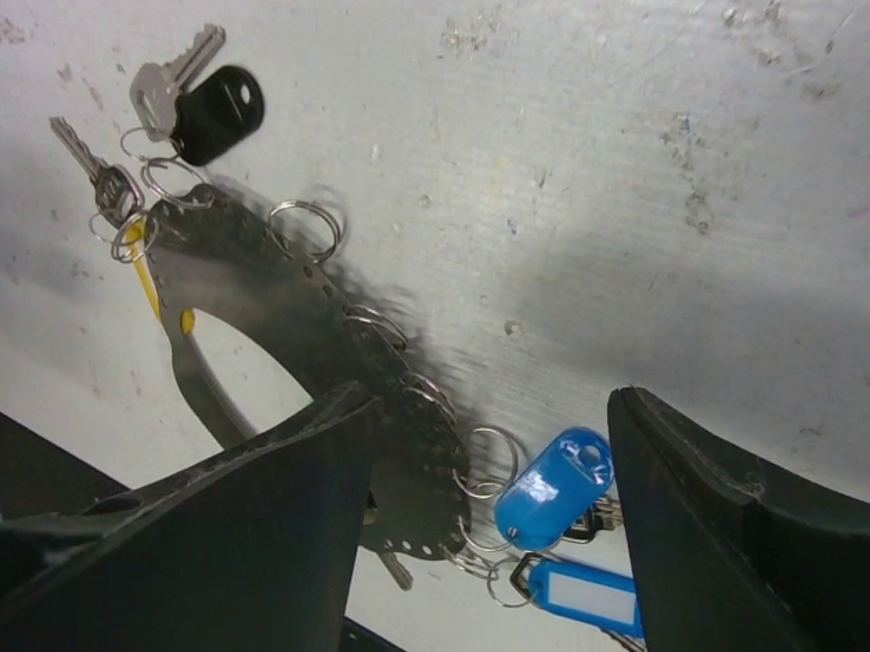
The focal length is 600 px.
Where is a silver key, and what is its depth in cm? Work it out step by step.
Pixel: (118, 198)
Edges: (69, 124), (127, 212)
Size in the image = √((127 − 69)² + (212 − 124)²) = 105 px
True size ≈ 4.1 cm
Depth = focal length × true size / size in the image = 600 × 4.1 / 105 = 23.4 cm
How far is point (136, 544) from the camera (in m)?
0.052
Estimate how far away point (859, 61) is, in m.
0.124
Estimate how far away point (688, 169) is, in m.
0.146
